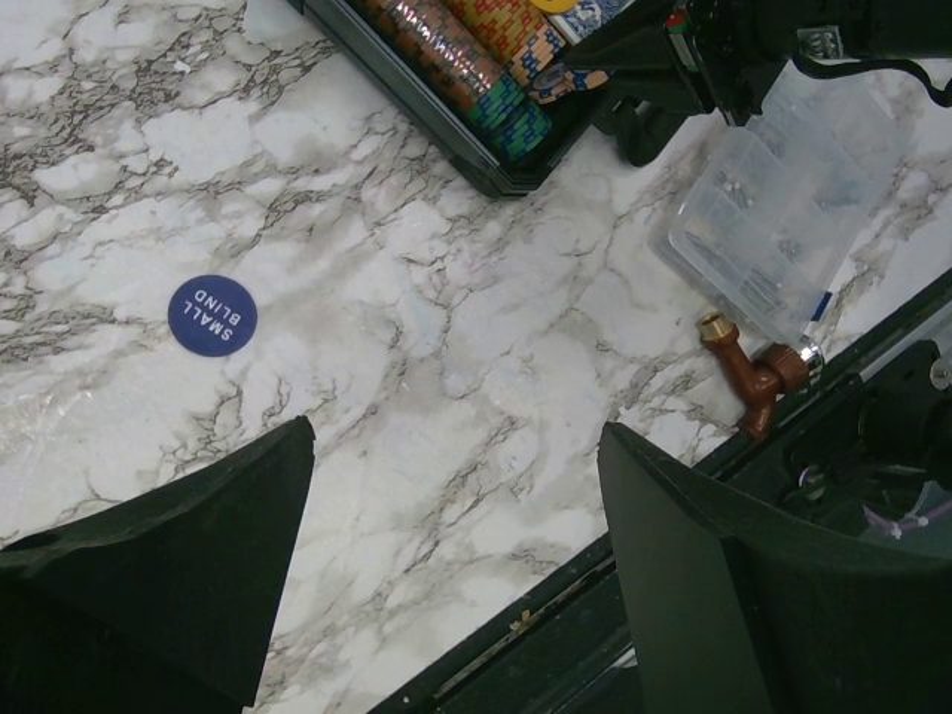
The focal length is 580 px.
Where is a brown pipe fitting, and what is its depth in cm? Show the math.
Location: (778, 372)
Edge pixels: (701, 332), (777, 397)
Size in the image = sqrt((777 - 701)^2 + (397 - 332)^2) = 100 px
Physical size ≈ 8.1 cm
Distance from the camera = focal length * physical size / size in the image = 580 * 8.1 / 100 = 47.0 cm
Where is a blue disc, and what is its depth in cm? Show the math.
Location: (213, 313)
Edge pixels: (212, 275), (212, 356)
Size in the image = 356 - 275 = 81 px
Physical size ≈ 4.7 cm
Distance from the camera = focal length * physical size / size in the image = 580 * 4.7 / 81 = 33.7 cm
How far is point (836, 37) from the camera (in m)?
0.24
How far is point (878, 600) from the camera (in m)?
0.05
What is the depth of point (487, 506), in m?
0.40
